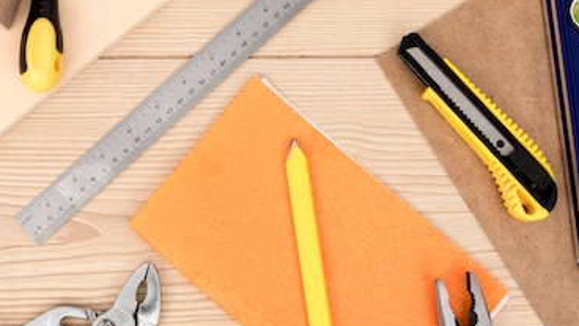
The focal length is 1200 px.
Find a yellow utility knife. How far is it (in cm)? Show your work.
Location: (485, 133)
Edges: (405, 37), (551, 210)
Apparent size = √((551 − 405)² + (210 − 37)²) = 226 px
Physical size ≈ 15.7 cm
Depth = focal length × physical size / apparent size = 1200 × 15.7 / 226 = 83.4 cm
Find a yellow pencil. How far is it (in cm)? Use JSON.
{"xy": [312, 266], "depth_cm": 84.7}
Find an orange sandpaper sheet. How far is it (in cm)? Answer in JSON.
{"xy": [356, 255], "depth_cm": 85.7}
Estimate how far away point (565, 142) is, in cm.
85.3
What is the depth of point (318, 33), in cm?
86.4
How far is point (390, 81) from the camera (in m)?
0.861
